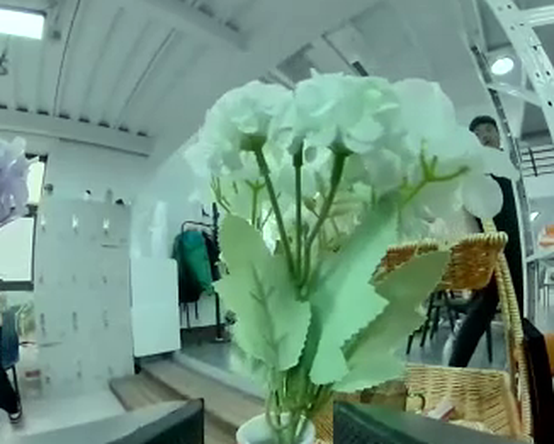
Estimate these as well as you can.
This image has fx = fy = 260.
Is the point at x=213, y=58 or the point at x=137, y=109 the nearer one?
The point at x=213, y=58.
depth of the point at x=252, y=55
6.2ft.
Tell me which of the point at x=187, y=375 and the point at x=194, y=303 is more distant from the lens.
The point at x=194, y=303.
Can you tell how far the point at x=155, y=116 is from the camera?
9.1ft.
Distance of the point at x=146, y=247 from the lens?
9.0ft.
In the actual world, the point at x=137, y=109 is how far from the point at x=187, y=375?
9.2ft.
